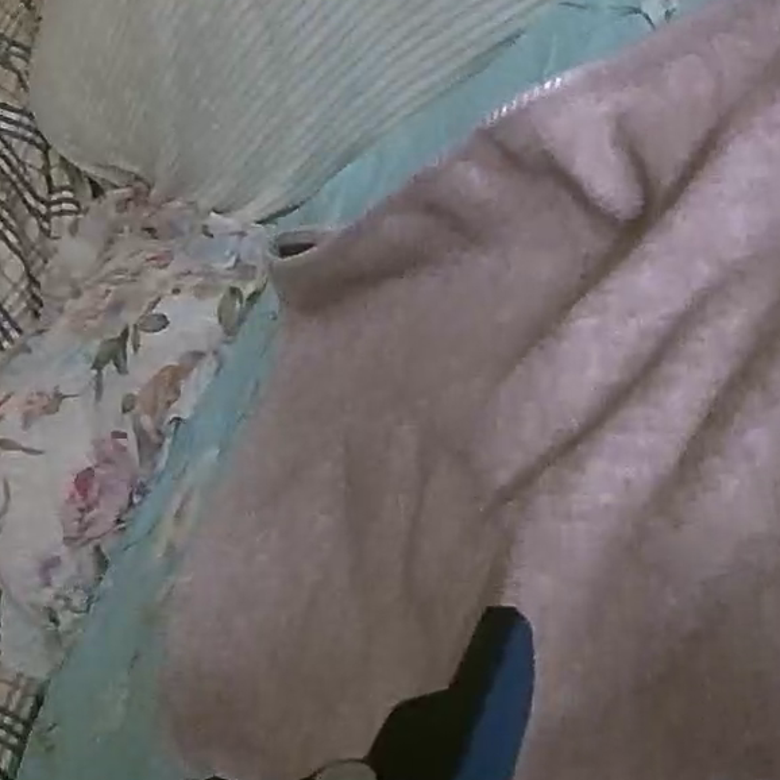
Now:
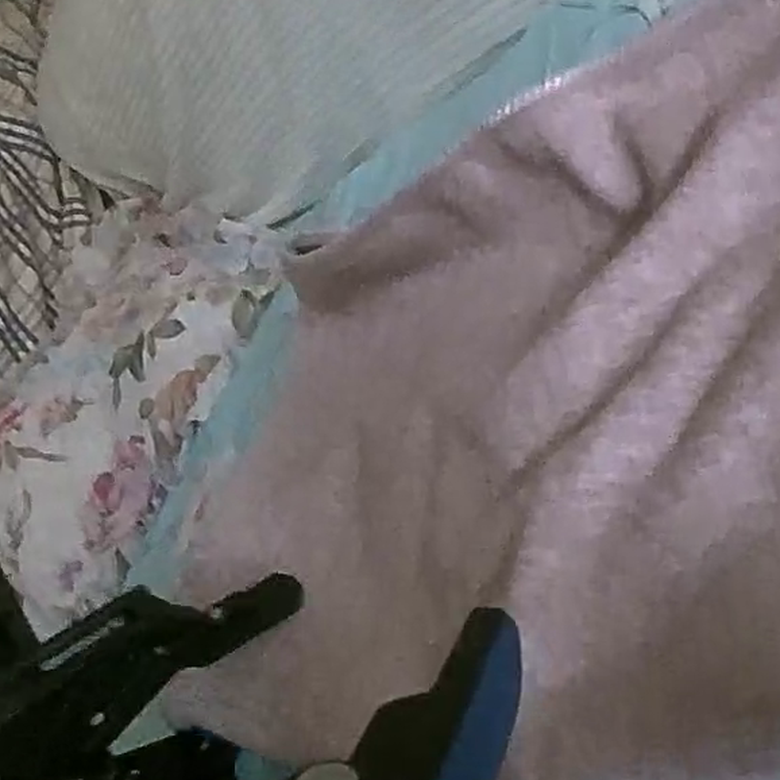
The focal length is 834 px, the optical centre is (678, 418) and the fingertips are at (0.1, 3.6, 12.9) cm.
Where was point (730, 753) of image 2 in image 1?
out of view
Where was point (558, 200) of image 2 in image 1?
[555, 205]
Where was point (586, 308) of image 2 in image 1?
[582, 319]
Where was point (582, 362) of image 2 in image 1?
[576, 376]
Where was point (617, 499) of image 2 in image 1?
[612, 524]
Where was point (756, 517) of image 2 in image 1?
[760, 550]
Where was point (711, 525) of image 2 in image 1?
[712, 556]
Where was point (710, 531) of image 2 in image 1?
[711, 562]
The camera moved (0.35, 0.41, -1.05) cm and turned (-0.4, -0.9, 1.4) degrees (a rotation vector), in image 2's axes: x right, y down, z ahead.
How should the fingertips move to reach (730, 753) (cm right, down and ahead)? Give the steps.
Same point in image 1: out of view, so can't triangulate
Depth ~ 15.4 cm
Right of the camera ~ 1.0 cm
Down from the camera ~ 6.6 cm
Offset = (right, down, depth) - fingertips = (1.0, 6.6, 15.4) - (0.1, 3.6, 12.9) = (0.9, 3.0, 2.5) cm
Between the fingers? no
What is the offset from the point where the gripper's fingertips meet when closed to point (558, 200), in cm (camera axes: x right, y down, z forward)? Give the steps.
Same point in image 1: (555, 205)
Lens distortion: small
Corrected for the turn = (555, 205) rotated by (0.4, 0.9, -1.4) degrees = (563, 202)
Shift in x = 563 - 558 = 5 px, too small to triangulate
Depth ~ 30.2 cm
Right of the camera ~ -4.5 cm
Down from the camera ~ -8.2 cm
Offset = (right, down, depth) - fingertips = (-4.5, -8.2, 30.2) - (0.1, 3.6, 12.9) = (-4.6, -11.8, 17.3) cm
Between the fingers? no
